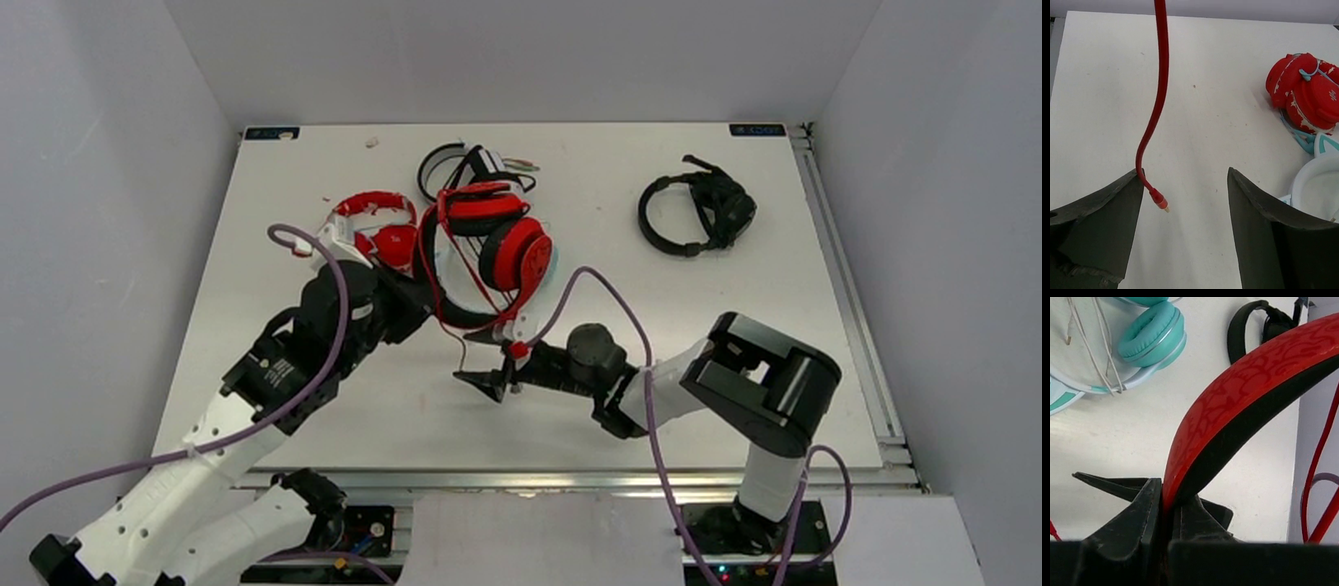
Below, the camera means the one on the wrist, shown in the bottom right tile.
From the camera's viewpoint, the closer of the headband near (1256,386) and the surface at (1076,300) is the headband near (1256,386).
From the camera's viewpoint, the closer of the surface at (1253,517) and the surface at (1138,462) is the surface at (1138,462).
From the camera's viewpoint, the closer of the surface at (1180,363) and the surface at (1324,384) is the surface at (1180,363).
From the camera's viewpoint, the closer of the surface at (1082,563) and the surface at (1243,533) is the surface at (1082,563).
Measured in 3D, the distance from the headband near (1256,386) to the surface at (1082,563) is 7.2 cm.
The surface at (1138,462) lies at a distance from the surface at (1180,363) of about 16.6 cm.
